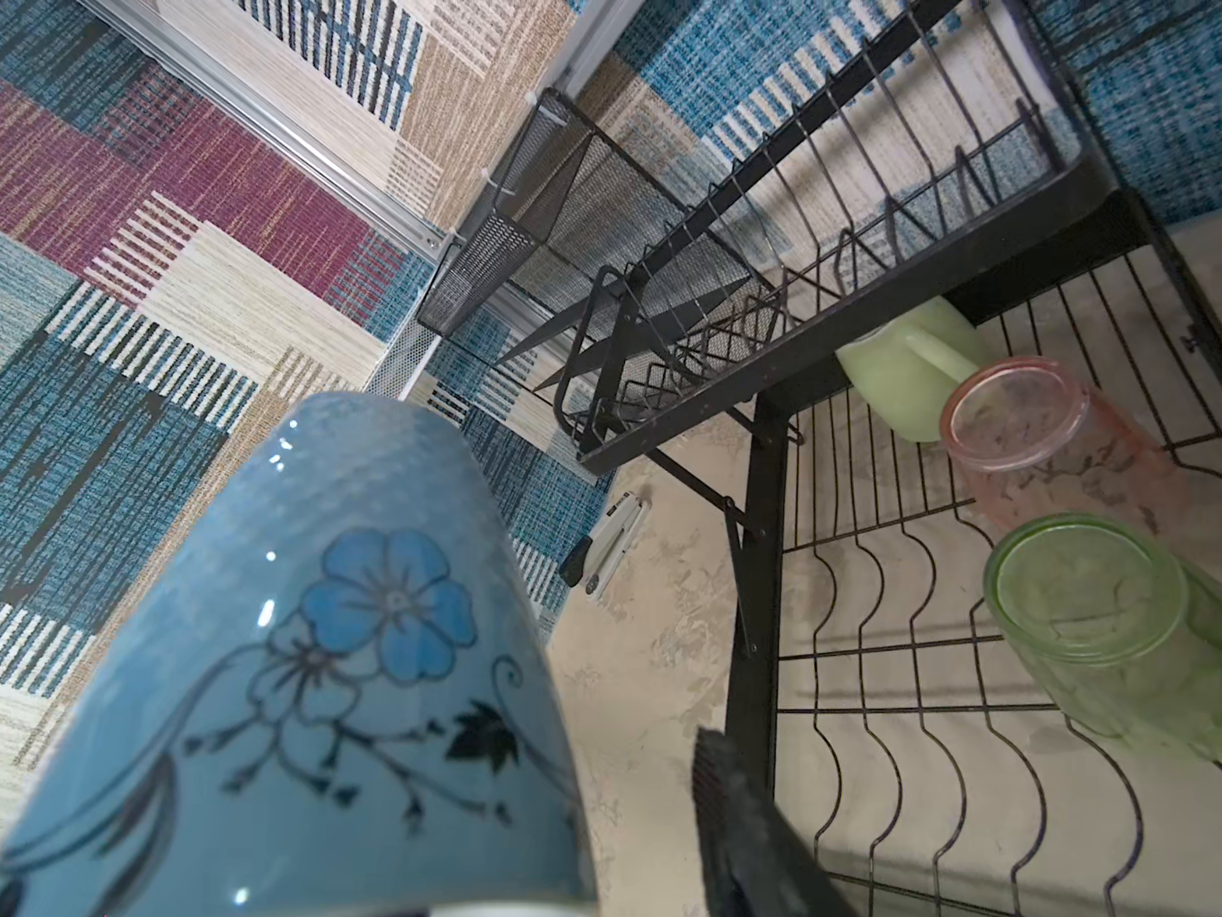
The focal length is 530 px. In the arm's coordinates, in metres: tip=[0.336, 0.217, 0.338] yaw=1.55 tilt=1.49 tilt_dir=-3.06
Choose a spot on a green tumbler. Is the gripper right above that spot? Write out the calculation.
Green tumbler: at (1140, 645)
Spot straight below the gripper: below the picture
Error right in the picture ≈ 0.080 m
Error up in the picture ≈ 0.081 m
Picture right, in the arm's axes = (cos(yaw), sin(yaw)) = (cos(1.55), sin(1.55)) = (0.021, 1.000)
Picture up, in the arm's axes = (-sin(yaw), cos(yaw)) = (-1.000, 0.021)
Move = error right × picture right + error up × picture up = 0.080 × (0.021, 1.000) + 0.081 × (-1.000, 0.021) = (-0.079, 0.082) m
Goal = tip + move = (0.336, 0.217) + (-0.079, 0.082) = (0.257, 0.299) m
Length of the move = √((-0.079)² + 0.082²) = 0.114 m
Lined up (within 0.02 m)? 0.114 ≥ 0.02, so no
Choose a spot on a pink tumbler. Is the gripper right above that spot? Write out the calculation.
Pink tumbler: at (1047, 450)
Spot straight below the gripper: below the picture
Error right in the picture ≈ 0.111 m
Error up in the picture ≈ 0.168 m
Picture right, in the arm's axes = (cos(yaw), sin(yaw)) = (cos(1.55), sin(1.55)) = (0.021, 1.000)
Picture up, in the arm's axes = (-sin(yaw), cos(yaw)) = (-1.000, 0.021)
Move = error right × picture right + error up × picture up = 0.111 × (0.021, 1.000) + 0.168 × (-1.000, 0.021) = (-0.166, 0.115) m
Goal = tip + move = (0.336, 0.217) + (-0.166, 0.115) = (0.170, 0.332) m
Length of the move = √((-0.166)² + 0.115²) = 0.202 m
Lined up (within 0.02 m)? 0.202 ≥ 0.02, so no
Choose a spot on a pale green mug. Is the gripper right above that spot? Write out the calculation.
Pale green mug: at (916, 355)
Spot straight below the gripper: below the picture
Error right in the picture ≈ 0.107 m
Error up in the picture ≈ 0.281 m
Picture right, in the arm's axes = (cos(yaw), sin(yaw)) = (cos(1.55), sin(1.55)) = (0.021, 1.000)
Picture up, in the arm's axes = (-sin(yaw), cos(yaw)) = (-1.000, 0.021)
Move = error right × picture right + error up × picture up = 0.107 × (0.021, 1.000) + 0.281 × (-1.000, 0.021) = (-0.279, 0.113) m
Goal = tip + move = (0.336, 0.217) + (-0.279, 0.113) = (0.057, 0.330) m
Length of the move = √((-0.279)² + 0.113²) = 0.301 m
Lined up (within 0.02 m)? 0.301 ≥ 0.02, so no
